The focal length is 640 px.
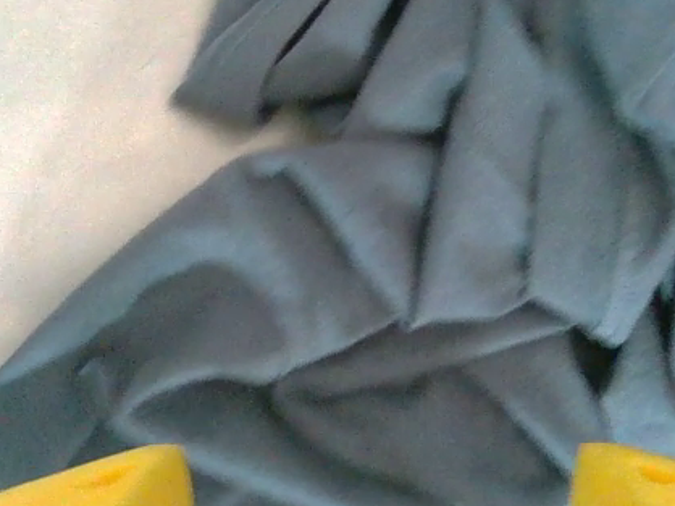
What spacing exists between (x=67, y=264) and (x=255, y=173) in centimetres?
6.3

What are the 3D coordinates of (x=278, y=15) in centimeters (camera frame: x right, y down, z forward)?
(-1.7, -7.0, 18.5)

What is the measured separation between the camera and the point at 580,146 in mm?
175

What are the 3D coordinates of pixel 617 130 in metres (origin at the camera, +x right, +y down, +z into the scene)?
(0.079, -0.035, 0.173)

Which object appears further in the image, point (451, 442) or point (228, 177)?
point (451, 442)

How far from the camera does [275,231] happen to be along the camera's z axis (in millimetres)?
170

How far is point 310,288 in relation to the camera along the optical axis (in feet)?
0.574

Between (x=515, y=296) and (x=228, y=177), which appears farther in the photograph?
(x=515, y=296)

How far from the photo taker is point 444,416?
0.662ft

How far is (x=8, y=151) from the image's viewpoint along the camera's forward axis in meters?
0.182

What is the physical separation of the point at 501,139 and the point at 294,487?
0.378 ft

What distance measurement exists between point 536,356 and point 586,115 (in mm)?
81

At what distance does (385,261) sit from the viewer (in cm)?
18.0

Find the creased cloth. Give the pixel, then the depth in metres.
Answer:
(482, 236), 0.181 metres

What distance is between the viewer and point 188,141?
200mm

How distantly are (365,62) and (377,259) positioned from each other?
5.8 centimetres

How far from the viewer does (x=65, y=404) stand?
0.596ft
